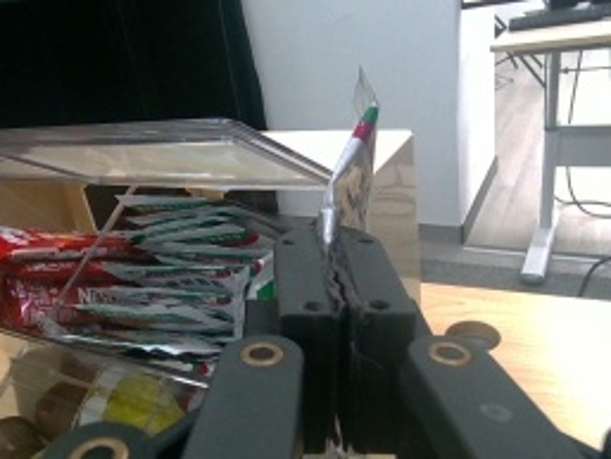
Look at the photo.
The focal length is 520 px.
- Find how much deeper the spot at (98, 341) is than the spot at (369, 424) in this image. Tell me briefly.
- In this image, the spot at (98, 341) is behind the spot at (369, 424) by roughly 0.5 feet.
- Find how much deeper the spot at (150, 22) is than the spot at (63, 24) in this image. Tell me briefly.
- In this image, the spot at (150, 22) is behind the spot at (63, 24) by roughly 1.0 feet.
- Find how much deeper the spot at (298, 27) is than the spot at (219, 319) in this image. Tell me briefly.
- In this image, the spot at (298, 27) is behind the spot at (219, 319) by roughly 5.3 feet.
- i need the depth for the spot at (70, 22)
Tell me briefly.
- Along the camera's viewing axis, the spot at (70, 22) is 5.0 feet out.
